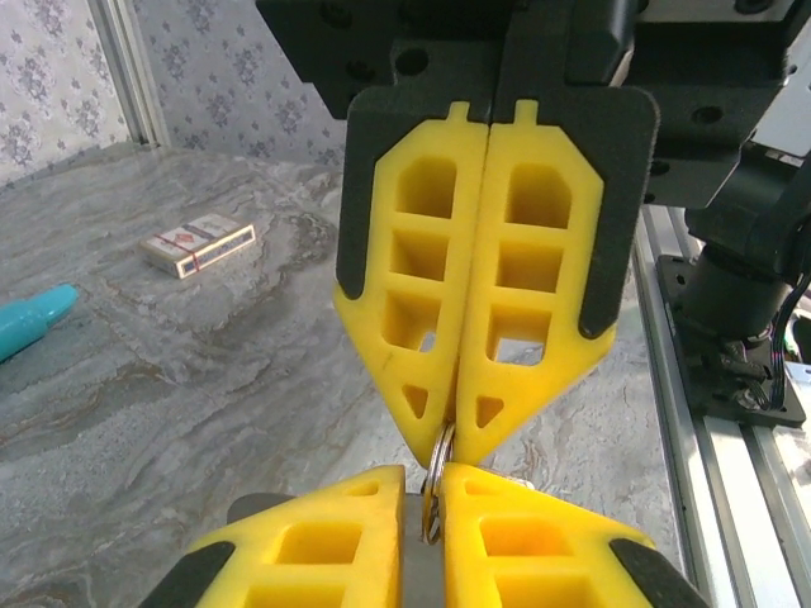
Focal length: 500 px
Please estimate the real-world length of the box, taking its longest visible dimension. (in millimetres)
93

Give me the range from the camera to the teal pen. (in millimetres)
357

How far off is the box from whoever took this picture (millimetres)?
456

